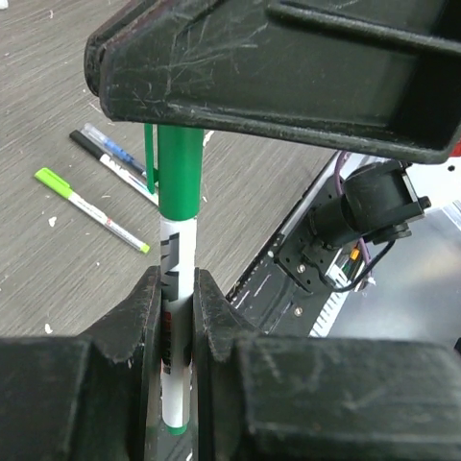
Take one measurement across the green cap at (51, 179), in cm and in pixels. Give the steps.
Real size ≈ 3.9 cm
Endpoints: (38, 170), (70, 193)
Size in pixels = √((70 - 38)² + (193 - 170)²) = 39 px
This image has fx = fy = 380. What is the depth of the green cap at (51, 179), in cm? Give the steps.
Depth = focal length · real size / size in pixels = 380 · 3.9 / 39 = 38.0 cm
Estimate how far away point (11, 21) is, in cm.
43.6
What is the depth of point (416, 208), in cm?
38.7
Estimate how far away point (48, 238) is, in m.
0.375
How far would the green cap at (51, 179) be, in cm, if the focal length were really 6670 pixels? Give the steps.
Depth = focal length · real size / size in pixels = 6670 · 3.9 / 39 = 667.0 cm
